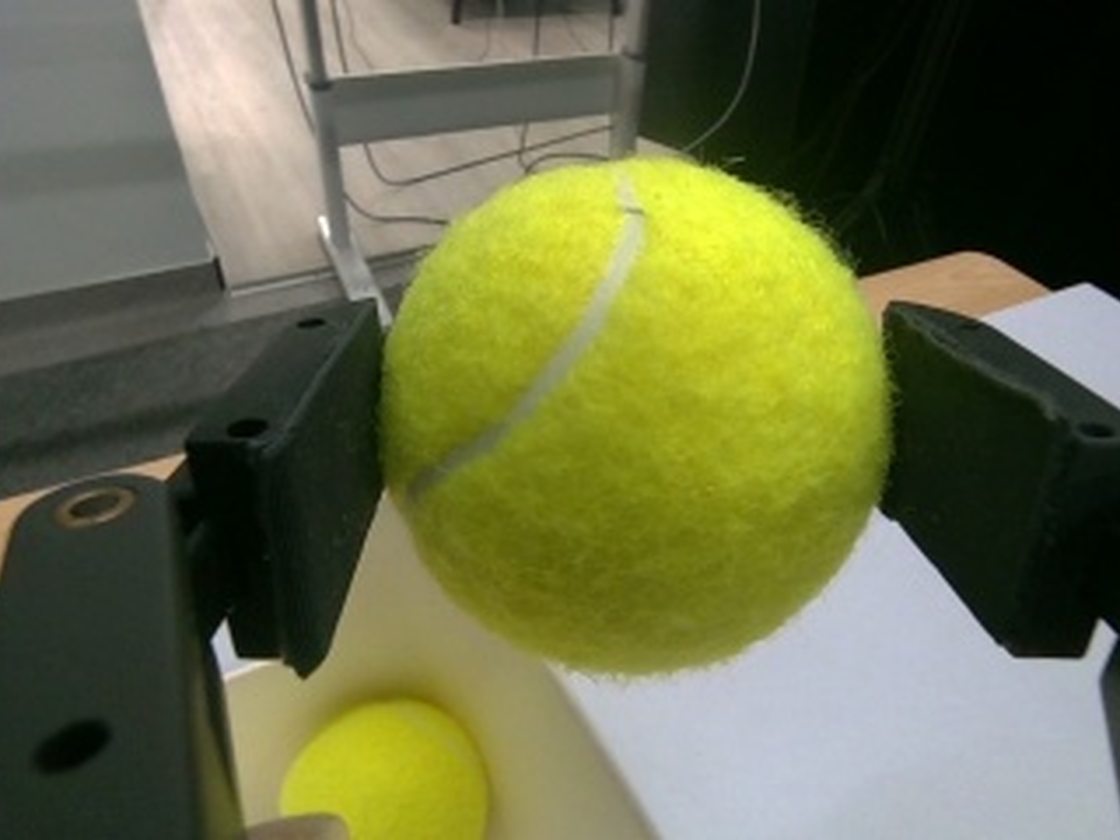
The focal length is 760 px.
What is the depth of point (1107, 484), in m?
0.075
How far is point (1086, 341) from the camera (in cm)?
56.4
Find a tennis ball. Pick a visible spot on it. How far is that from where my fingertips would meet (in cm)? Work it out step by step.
Where the fingertips would meet: at (613, 387), depth ≈ 10.8 cm
Tennis ball: at (635, 400), depth ≈ 8.3 cm
Forward = object depth - fingertip depth = 8.3 - 10.8 = -2.5 cm
Right of the fingertips ≈ 0.1 cm
Down from the fingertips ≈ 0.3 cm
Straight-line distance = √(forward² + right² + down²) = √((-2.5)² + 0.1² + 0.3²) = 2.5 cm
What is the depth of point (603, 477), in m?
0.085
